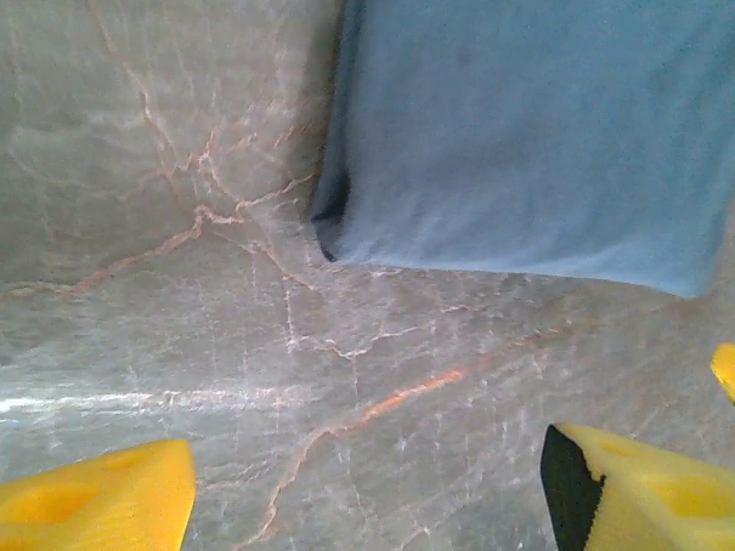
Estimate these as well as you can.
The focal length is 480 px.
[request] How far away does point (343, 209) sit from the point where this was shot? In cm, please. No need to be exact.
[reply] ~14 centimeters.
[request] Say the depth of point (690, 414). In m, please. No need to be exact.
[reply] ~0.39 meters.
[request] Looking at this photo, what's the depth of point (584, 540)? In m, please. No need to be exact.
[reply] ~0.08 meters.
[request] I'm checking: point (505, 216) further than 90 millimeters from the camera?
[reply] Yes.
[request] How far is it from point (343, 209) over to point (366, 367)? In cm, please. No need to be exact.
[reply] ~7 centimeters.
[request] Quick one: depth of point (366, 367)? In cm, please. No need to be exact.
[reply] ~18 centimeters.
